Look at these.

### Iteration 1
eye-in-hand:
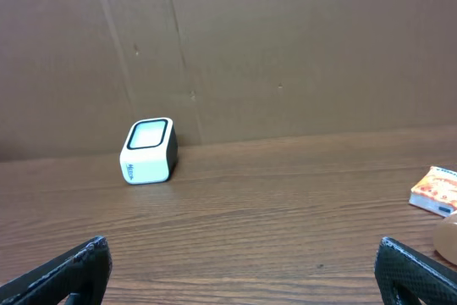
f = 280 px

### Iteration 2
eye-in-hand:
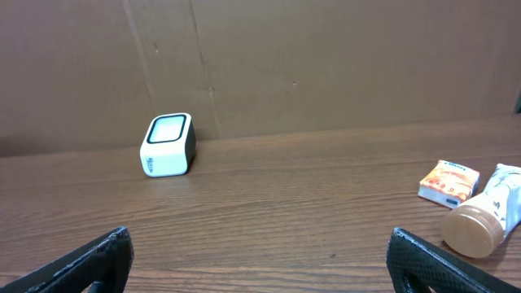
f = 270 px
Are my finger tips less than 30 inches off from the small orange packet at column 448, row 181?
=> Yes
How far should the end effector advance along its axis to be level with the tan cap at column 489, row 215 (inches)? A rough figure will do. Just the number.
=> 6
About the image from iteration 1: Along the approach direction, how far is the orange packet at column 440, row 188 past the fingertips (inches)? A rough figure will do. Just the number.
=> 9
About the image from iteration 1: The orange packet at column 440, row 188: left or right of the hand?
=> right
